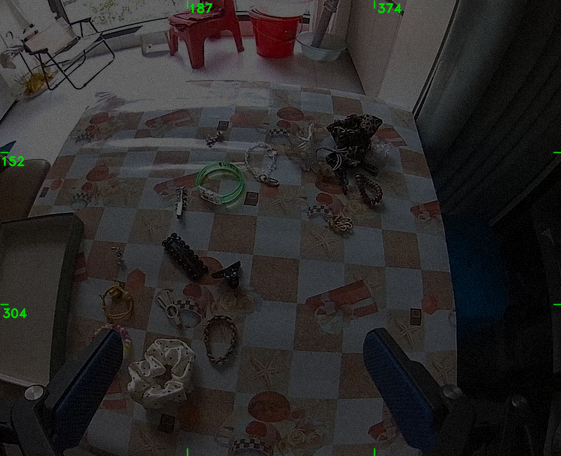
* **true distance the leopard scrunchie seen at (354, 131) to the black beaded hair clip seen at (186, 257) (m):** 0.35
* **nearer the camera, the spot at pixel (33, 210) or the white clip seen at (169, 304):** white clip seen at (169, 304)
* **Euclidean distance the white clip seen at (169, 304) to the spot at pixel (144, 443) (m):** 0.20
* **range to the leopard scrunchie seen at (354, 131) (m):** 0.48
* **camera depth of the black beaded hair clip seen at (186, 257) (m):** 0.39
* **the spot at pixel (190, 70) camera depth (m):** 1.56
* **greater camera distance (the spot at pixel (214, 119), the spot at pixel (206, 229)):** spot at pixel (214, 119)
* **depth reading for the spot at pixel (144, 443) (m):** 0.26
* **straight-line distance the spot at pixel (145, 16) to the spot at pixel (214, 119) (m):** 2.09
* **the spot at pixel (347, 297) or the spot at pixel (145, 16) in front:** spot at pixel (347, 297)
